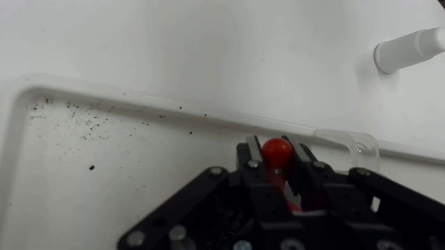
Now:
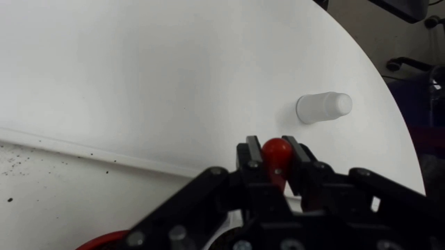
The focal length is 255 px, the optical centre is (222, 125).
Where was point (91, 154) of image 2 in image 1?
[180, 107]
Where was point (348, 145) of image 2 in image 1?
[429, 95]
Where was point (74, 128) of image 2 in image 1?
[150, 85]
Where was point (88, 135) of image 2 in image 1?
[166, 93]
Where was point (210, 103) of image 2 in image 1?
[287, 53]
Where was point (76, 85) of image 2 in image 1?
[148, 38]
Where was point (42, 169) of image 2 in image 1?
[122, 132]
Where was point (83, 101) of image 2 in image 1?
[157, 55]
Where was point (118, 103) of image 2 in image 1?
[194, 56]
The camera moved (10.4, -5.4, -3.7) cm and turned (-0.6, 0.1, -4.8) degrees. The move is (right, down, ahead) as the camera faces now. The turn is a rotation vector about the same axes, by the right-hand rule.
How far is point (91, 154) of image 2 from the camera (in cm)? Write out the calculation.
Match in image 1: (180, 107)
Lens distortion: small
With the camera's turn undone = (180, 107) rotated by (0.6, -0.1, 4.8) degrees = (181, 101)
Parallax in x = 181 - 91 = 90 px
Pixels from centre = 181 - 222 = -41 px
Depth = (focal length * move right - pixels from centre * move ahead) / parallax = (255 * 10.4 - (-41) * (-3.7)) / 90 = (2652 - 151.7) / 90 = 2500.3 / 90 = 27.8 cm
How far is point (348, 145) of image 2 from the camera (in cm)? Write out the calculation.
Match in image 1: (429, 95)
Lens distortion: small
With the camera's turn undone = (429, 95) rotated by (0.6, -0.1, 4.8) degrees = (430, 110)
Parallax in x = 430 - 348 = 82 px
Pixels from centre = 430 - 222 = 208 px
Depth = (focal length * move right - pixels from centre * move ahead) / parallax = (255 * 10.4 - 208 * (-3.7)) / 82 = (2652 - (-769.6)) / 82 = 3421.6 / 82 = 41.7 cm
